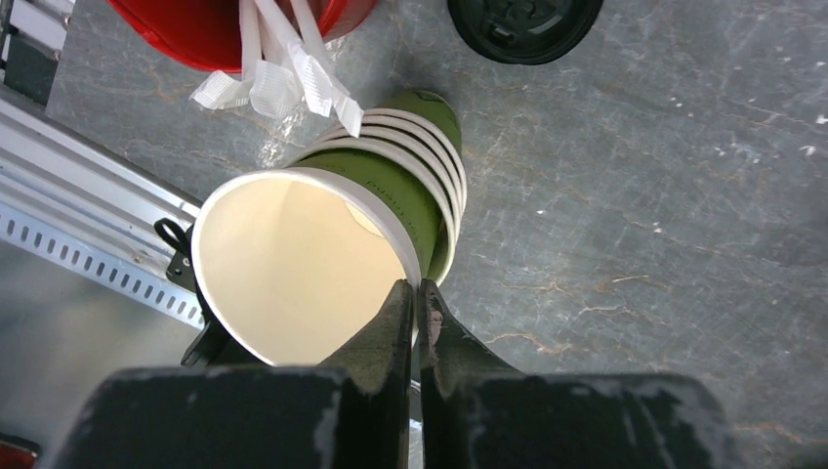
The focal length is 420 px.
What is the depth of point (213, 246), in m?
0.155
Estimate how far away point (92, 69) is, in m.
0.307
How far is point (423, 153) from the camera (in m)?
0.188
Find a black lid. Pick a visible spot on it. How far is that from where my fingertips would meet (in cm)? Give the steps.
Where the fingertips would meet: at (415, 289), depth ~ 14.9 cm
Black lid: at (518, 31), depth ~ 26.9 cm
Ahead = object depth - fingertip depth = 26.9 - 14.9 = 12.0 cm
Right of the fingertips ~ 6.5 cm
Down from the fingertips ~ -14.9 cm
Total distance = sqrt(ahead**2 + right**2 + down**2) = sqrt(12.0**2 + 6.5**2 + (-14.9)**2) = 20.2 cm
